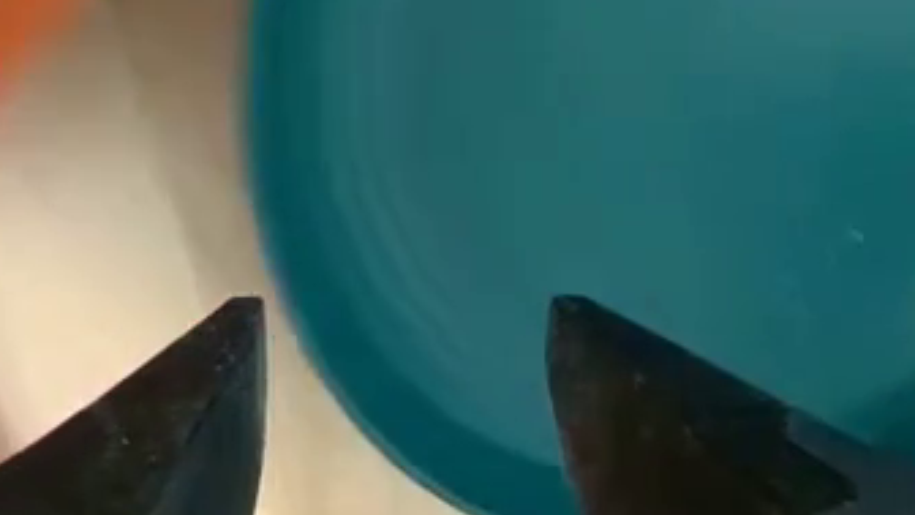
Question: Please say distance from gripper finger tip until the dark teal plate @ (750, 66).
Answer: ~9.7 cm.

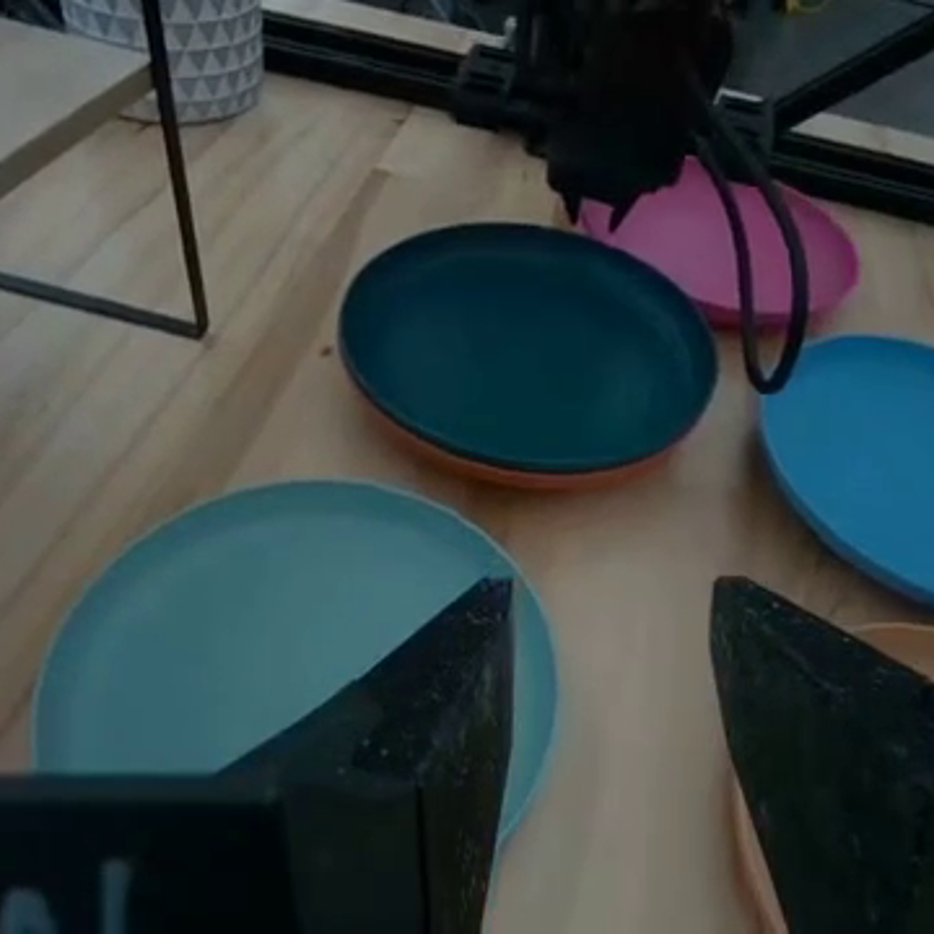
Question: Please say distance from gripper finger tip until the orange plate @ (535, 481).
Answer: ~29.2 cm.

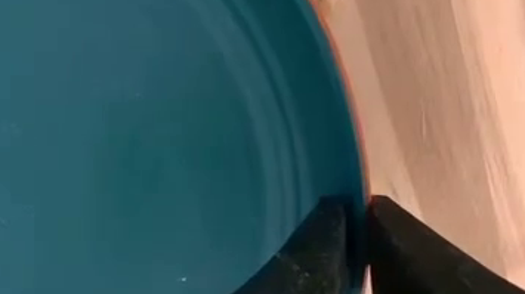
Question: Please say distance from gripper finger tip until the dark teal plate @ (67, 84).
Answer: ~8.6 cm.

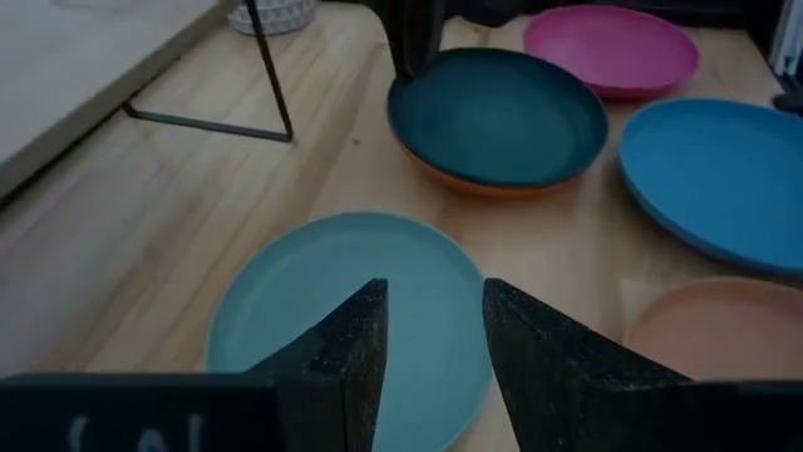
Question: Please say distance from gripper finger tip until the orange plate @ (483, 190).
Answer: ~23.7 cm.

